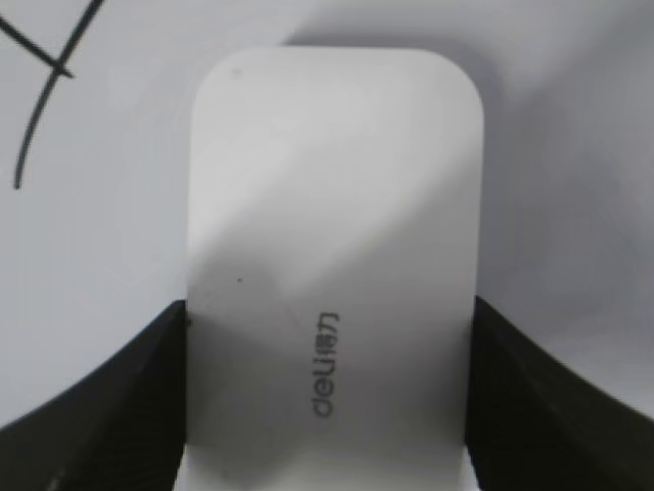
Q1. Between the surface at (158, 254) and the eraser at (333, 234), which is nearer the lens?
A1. eraser at (333, 234)

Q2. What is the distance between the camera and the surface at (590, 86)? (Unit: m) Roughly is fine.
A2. 0.13

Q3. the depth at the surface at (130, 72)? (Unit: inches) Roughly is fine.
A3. 6

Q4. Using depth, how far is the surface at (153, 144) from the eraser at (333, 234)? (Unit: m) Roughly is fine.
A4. 0.08

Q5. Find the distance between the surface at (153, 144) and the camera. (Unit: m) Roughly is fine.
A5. 0.16

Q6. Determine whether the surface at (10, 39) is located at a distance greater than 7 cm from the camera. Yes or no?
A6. yes

